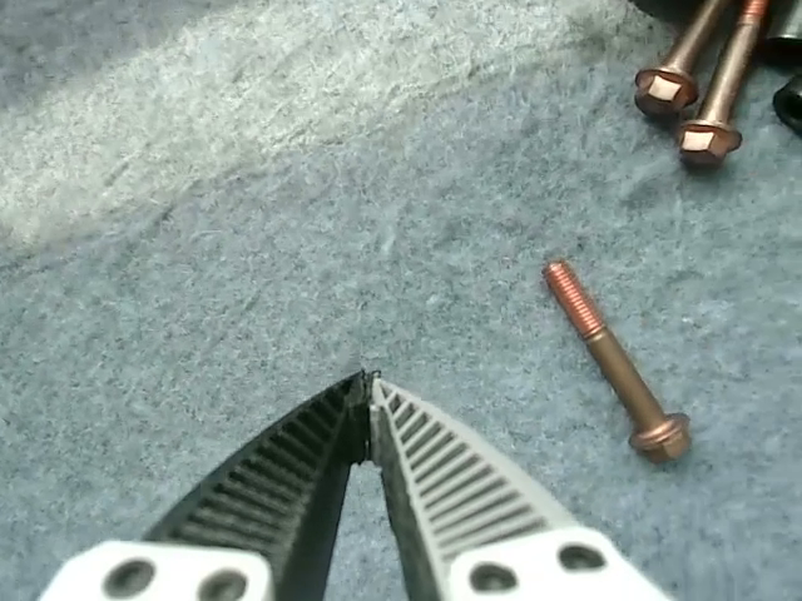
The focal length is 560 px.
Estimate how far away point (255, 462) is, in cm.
9.8
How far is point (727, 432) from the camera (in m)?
0.191
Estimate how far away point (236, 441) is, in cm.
21.5
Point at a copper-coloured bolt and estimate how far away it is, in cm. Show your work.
Location: (661, 437)
Endpoints: (558, 301), (679, 456)
Size in the image = √((679 - 558)² + (456 - 301)²) = 197 px
Physical size ≈ 6.1 cm
Distance from the camera = focal length · physical size / size in the image = 560 · 6.1 / 197 = 17.3 cm
